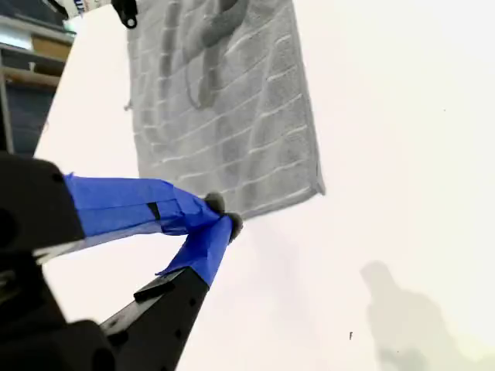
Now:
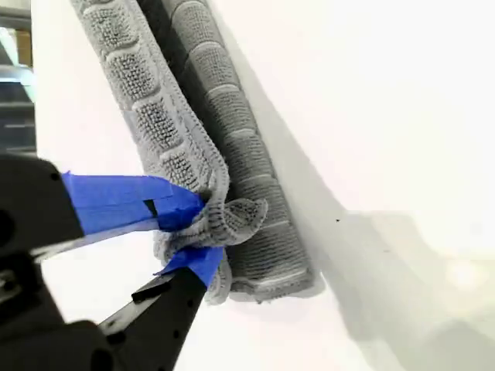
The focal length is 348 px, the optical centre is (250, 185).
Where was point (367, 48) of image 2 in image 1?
[316, 119]
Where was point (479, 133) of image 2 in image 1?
[341, 180]
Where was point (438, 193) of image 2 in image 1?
[318, 201]
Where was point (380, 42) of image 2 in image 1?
[322, 120]
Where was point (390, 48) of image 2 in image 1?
[325, 125]
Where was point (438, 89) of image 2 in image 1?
[335, 153]
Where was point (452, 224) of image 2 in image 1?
[318, 217]
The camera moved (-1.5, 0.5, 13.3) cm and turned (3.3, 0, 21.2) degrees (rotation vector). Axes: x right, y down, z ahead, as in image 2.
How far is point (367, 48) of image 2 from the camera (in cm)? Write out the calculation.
Match in image 1: (316, 119)
Lens distortion: small
With the camera's turn undone = (316, 119) rotated by (-3.3, 0, -21.2) degrees = (291, 120)
Parallax in x = 291 - 367 = -76 px
Pixels from centre = 291 - 250 = 41 px
Depth = (focal length * move right - pixels from centre * move ahead) / parallax = (348 * (-1.5) - 41 * 13.3) / (-76) = (-522 - 545.3) / (-76) = -1067.3 / (-76) = 14.0 cm
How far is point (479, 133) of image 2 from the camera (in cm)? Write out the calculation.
Match in image 1: (341, 180)
Lens distortion: small
With the camera's turn undone = (341, 180) rotated by (-3.3, 0, -21.2) degrees = (337, 167)
Parallax in x = 337 - 479 = -142 px
Pixels from centre = 337 - 250 = 87 px
Depth = (focal length * move right - pixels from centre * move ahead) / parallax = (348 * (-1.5) - 87 * 13.3) / (-142) = (-522 - 1157.1) / (-142) = -1679.1 / (-142) = 11.8 cm
